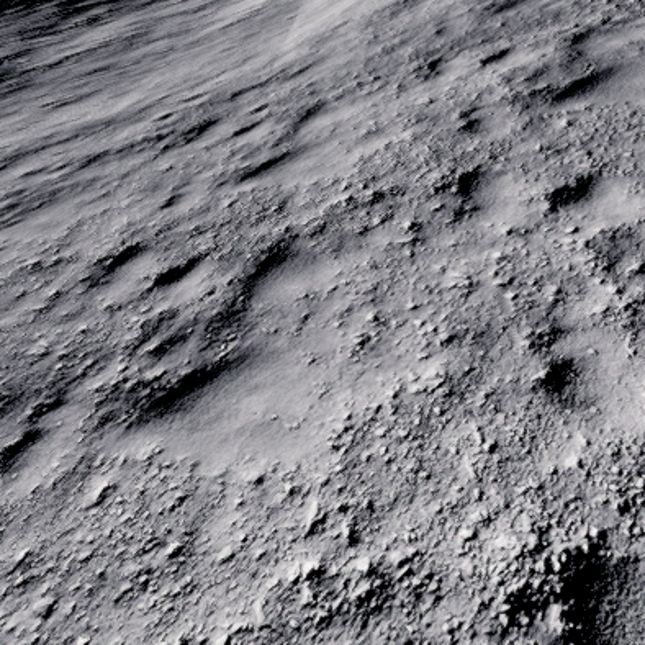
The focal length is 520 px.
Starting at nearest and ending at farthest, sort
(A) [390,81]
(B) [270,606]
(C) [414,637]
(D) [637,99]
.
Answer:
1. (C) [414,637]
2. (B) [270,606]
3. (D) [637,99]
4. (A) [390,81]

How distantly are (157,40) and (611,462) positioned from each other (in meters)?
18.7

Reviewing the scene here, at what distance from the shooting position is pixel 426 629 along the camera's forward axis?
2466 mm

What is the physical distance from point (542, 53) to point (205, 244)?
554cm

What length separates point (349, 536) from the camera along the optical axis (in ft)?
9.61

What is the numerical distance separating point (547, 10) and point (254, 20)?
392 inches

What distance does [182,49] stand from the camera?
15128 mm

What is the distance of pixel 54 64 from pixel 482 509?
764 inches

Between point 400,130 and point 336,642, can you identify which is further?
point 400,130

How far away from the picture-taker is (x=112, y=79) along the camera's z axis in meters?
14.1

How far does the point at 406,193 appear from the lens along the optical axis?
18.4 feet

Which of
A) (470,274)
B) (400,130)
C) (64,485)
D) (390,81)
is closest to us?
(64,485)

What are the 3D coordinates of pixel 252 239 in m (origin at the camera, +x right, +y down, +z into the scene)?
(-0.76, -0.93, 5.85)

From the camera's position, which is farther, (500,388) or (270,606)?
(500,388)

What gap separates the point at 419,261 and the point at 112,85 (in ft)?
40.0

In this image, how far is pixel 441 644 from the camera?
7.88 feet

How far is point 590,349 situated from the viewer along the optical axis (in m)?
3.44

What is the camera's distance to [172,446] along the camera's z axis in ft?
12.6

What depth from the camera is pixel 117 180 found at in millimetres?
8442

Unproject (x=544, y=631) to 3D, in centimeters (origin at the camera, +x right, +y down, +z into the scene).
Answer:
(99, 137, 232)

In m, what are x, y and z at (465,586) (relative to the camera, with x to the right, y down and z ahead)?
(0.70, 1.29, 2.55)

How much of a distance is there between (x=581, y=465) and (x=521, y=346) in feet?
3.29

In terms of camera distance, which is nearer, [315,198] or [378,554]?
[378,554]
